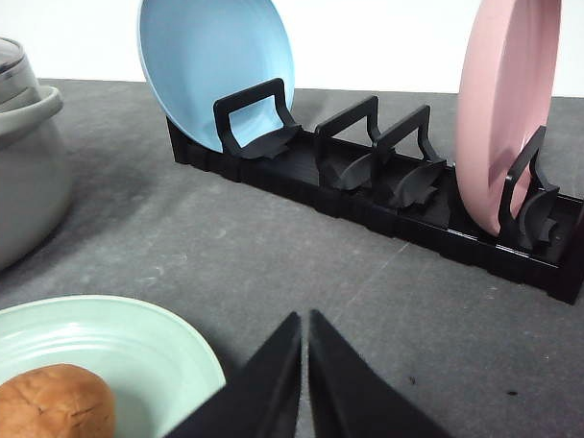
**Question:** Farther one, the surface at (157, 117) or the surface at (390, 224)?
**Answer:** The surface at (157, 117)

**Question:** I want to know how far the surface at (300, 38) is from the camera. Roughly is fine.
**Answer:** About 68 cm

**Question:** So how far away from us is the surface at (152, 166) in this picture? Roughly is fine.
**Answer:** About 49 cm

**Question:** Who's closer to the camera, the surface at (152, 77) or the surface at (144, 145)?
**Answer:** The surface at (152, 77)

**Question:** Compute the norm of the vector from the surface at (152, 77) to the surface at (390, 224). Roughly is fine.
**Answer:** About 25 cm

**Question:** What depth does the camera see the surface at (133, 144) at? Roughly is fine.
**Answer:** About 54 cm

